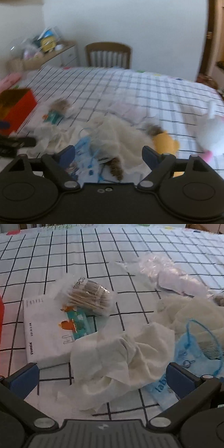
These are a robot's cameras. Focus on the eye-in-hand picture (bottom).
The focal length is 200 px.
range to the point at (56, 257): 0.378 m
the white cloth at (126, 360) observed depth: 0.213 m
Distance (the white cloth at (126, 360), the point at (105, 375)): 0.027 m
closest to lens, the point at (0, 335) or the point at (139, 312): The point at (0, 335)
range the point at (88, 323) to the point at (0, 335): 0.129 m
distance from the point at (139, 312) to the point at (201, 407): 0.238 m
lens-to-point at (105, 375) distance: 0.207 m
